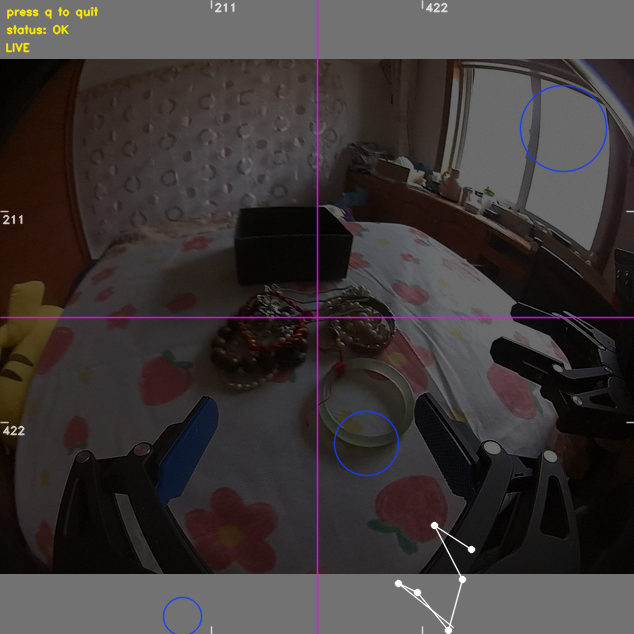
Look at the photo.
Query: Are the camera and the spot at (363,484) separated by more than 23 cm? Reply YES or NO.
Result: NO
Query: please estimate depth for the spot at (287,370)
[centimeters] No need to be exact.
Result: ~18 cm
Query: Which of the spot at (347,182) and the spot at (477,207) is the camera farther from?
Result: the spot at (347,182)
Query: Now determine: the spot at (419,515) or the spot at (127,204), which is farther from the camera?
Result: the spot at (127,204)
